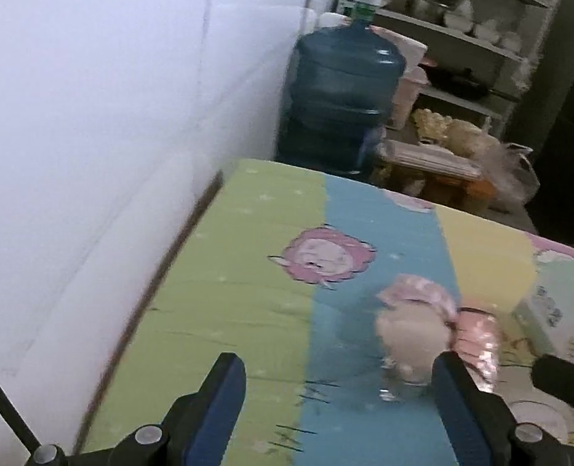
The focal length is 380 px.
- camera depth of point x=163, y=5: 7.8 inches
- point x=354, y=177 vs point x=226, y=128 closest: Point x=226, y=128
- point x=549, y=99 vs point x=420, y=219 farther: Point x=549, y=99
- point x=265, y=191 camera range: 15.2 inches
